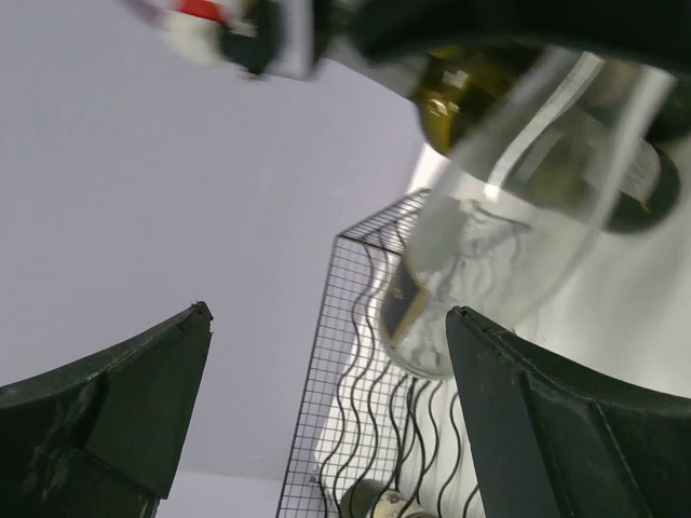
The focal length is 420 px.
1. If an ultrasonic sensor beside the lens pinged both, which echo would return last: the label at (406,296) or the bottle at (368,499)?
the bottle
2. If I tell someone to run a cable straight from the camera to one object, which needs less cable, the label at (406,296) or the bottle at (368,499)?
the label
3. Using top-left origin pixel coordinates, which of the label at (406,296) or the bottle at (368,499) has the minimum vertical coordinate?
the label
